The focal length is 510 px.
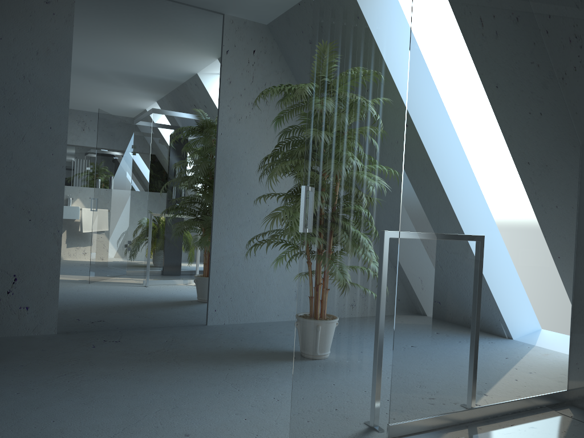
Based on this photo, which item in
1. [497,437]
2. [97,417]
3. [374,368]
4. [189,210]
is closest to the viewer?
[497,437]

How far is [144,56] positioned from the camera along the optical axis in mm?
3770

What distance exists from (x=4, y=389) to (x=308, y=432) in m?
1.63

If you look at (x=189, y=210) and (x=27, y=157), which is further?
(x=189, y=210)

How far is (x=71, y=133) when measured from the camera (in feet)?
11.6

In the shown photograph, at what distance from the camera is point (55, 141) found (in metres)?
3.48

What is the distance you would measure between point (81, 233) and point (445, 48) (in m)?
2.93

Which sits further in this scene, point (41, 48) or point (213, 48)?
point (213, 48)

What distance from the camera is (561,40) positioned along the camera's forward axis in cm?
134

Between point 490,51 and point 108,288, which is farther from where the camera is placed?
point 108,288

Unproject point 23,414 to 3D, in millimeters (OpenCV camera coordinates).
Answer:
(-1136, 829, 2140)

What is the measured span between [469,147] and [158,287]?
2.96 metres

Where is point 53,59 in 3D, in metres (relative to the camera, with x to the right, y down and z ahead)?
(-1.63, -1.10, 3.46)

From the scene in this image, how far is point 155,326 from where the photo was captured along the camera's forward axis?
3868mm

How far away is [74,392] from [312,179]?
167 cm

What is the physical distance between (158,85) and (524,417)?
3339 mm

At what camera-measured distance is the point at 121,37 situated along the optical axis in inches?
145

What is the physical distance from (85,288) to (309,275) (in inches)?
99.1

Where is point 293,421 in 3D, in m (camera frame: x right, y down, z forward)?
(0.01, 0.66, 1.66)

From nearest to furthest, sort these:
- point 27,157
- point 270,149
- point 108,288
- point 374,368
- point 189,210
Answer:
point 374,368 → point 27,157 → point 108,288 → point 189,210 → point 270,149

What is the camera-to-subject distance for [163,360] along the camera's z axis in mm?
3039

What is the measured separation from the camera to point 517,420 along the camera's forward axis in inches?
53.9

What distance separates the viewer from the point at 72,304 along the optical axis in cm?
358
